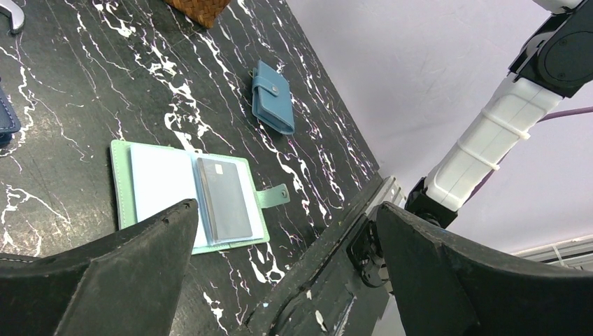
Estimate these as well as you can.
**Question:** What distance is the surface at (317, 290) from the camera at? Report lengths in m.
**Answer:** 0.382 m

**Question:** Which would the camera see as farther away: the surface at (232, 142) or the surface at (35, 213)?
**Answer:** the surface at (232, 142)

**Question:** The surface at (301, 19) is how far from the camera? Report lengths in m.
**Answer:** 0.783 m

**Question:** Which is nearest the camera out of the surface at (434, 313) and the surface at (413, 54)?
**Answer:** the surface at (434, 313)

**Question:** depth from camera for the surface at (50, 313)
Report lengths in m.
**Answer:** 0.059 m

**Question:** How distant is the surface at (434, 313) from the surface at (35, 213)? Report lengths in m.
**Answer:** 0.234 m

